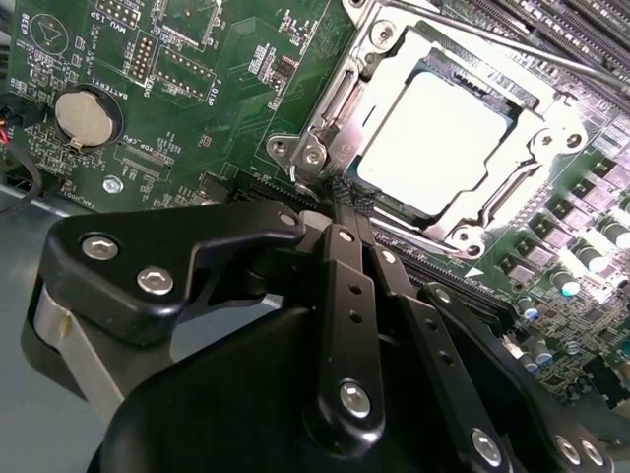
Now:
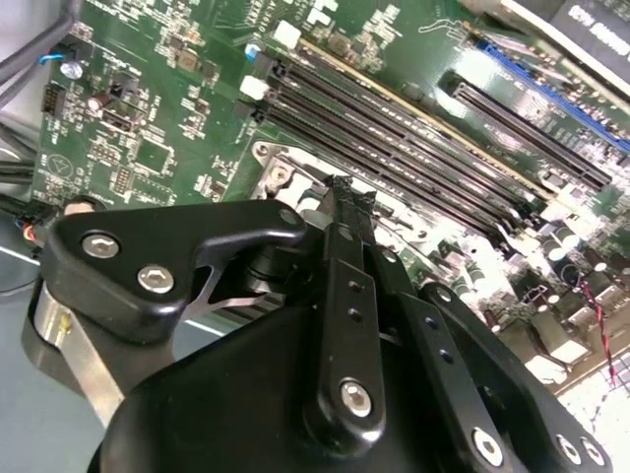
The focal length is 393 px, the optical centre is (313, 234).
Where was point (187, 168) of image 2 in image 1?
[240, 32]
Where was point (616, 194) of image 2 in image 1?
out of view
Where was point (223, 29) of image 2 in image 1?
out of view
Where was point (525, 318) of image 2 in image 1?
out of view
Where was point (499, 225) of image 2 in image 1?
out of view
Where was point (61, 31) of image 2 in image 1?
out of view
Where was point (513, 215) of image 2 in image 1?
out of view
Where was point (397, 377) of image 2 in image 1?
on the gripper
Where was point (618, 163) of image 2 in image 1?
out of view
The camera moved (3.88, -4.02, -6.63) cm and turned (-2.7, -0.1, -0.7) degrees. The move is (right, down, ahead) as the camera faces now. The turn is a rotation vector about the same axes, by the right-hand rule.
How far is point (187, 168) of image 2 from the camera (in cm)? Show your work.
Same point in image 1: (240, 32)
Lens distortion: small
Corrected for the turn = (240, 32) rotated by (2.7, 0.1, 0.7) degrees = (241, 7)
Shift in y = 7 - 168 = -161 px
Pixels from centre = 7 - 234 = -227 px
Depth = (focal length × move down - pixels from centre × move ahead) / shift = (393 × (-4.02) - (-227) × (-6.63)) / (-161) = (-1579.86 - 1505.01) / (-161) = -3084.87 / (-161) = 19.2 cm
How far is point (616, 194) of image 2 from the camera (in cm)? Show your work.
Same point in image 1: out of view, so can't triangulate
Depth by eye ≈ 19.2 cm
